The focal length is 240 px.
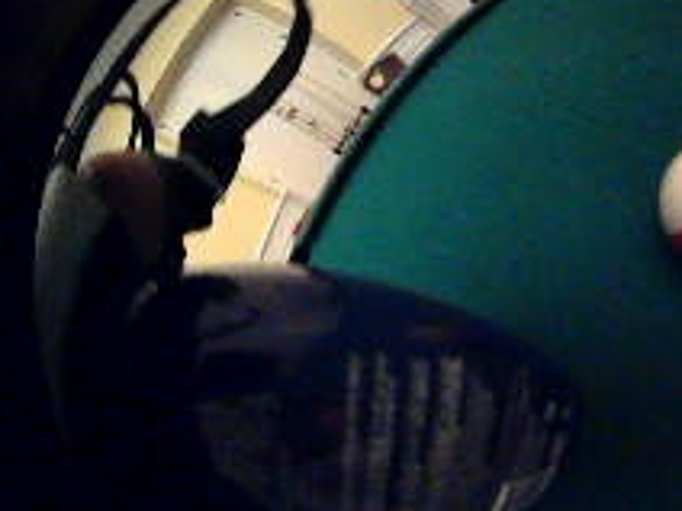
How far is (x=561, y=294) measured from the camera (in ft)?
0.34

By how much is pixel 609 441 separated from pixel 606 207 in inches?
5.49

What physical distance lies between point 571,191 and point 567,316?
0.09 m

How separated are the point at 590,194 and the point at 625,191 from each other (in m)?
0.03

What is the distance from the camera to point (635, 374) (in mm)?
48

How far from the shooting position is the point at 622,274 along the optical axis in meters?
0.07

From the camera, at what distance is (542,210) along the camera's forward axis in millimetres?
133

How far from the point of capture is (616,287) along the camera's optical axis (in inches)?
2.82

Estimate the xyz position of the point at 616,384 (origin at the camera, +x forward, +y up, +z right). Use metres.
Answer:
(0.056, -0.065, 0.126)

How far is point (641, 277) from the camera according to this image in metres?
0.06

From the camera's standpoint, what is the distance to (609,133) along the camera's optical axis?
0.09 m

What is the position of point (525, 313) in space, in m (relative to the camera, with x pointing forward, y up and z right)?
(0.121, -0.037, 0.114)

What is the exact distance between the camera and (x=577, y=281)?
0.10 m

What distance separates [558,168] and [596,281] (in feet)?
0.32

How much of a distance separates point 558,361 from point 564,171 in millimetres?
138

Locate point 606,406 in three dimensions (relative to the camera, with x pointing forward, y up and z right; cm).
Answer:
(5.5, -7.7, 12.1)

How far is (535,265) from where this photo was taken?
0.13 meters
